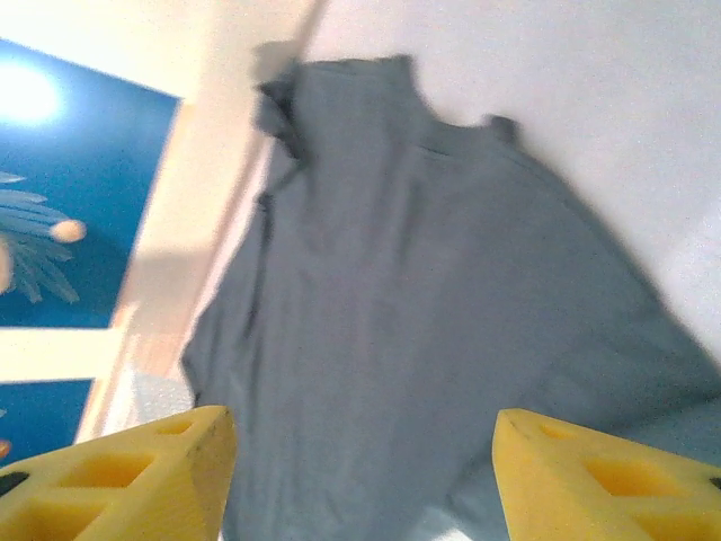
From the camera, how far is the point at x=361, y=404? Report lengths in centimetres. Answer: 41.7 cm
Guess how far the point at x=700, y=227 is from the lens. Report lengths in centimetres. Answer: 23.1 cm
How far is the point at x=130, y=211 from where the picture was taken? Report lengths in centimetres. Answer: 62.2 cm
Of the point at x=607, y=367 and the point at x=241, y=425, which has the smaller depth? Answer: the point at x=607, y=367
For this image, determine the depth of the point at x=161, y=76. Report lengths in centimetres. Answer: 53.0 cm
